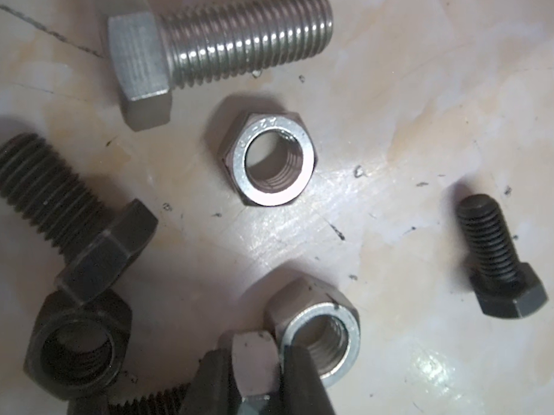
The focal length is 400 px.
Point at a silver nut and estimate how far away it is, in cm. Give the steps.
Location: (311, 315)
Edge pixels: (267, 303), (358, 351)
Apparent size = sqrt((358 - 267)^2 + (351 - 303)^2) = 103 px
Actual size: about 2.7 cm
Distance from the camera = focal length * actual size / apparent size = 400 * 2.7 / 103 = 10.5 cm
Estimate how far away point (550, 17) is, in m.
0.123
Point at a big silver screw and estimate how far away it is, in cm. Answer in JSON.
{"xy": [204, 43], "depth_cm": 7.9}
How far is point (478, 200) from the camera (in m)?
0.119
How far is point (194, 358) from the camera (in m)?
0.108
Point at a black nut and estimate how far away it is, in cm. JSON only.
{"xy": [80, 337], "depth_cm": 9.5}
